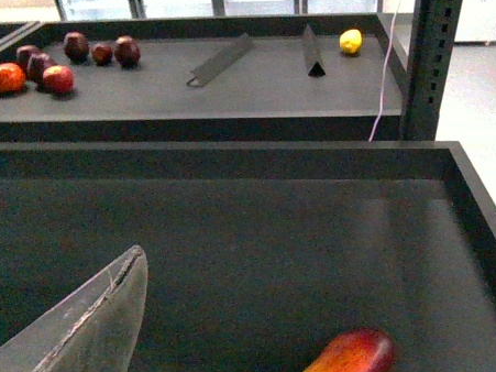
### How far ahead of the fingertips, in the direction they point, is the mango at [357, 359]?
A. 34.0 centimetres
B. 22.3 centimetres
B. 22.3 centimetres

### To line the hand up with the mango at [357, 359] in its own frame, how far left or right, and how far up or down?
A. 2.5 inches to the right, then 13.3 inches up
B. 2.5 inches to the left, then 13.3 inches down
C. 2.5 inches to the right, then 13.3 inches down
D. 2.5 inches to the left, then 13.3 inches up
C. 2.5 inches to the right, then 13.3 inches down

